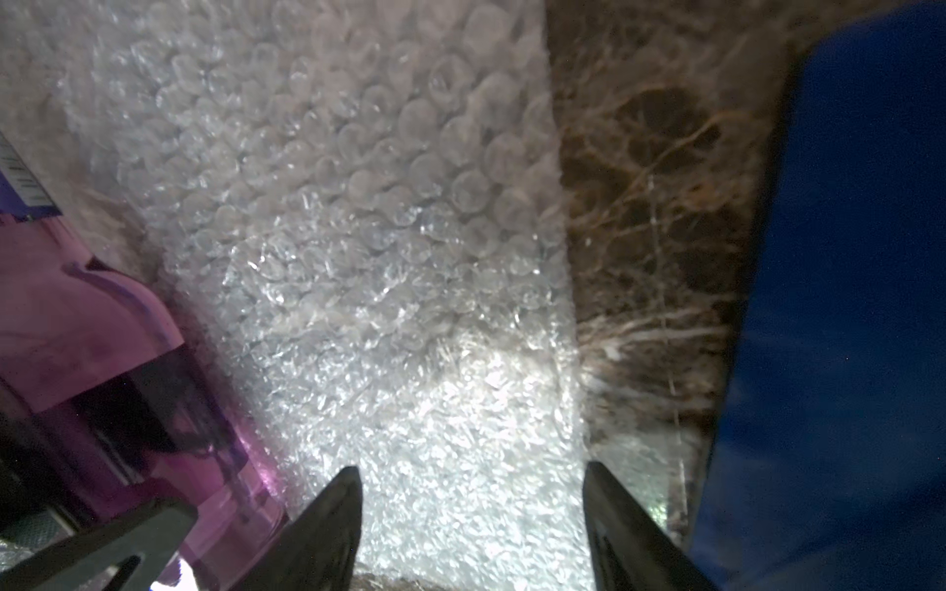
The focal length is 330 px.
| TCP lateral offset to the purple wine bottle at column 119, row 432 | 12 centimetres left |
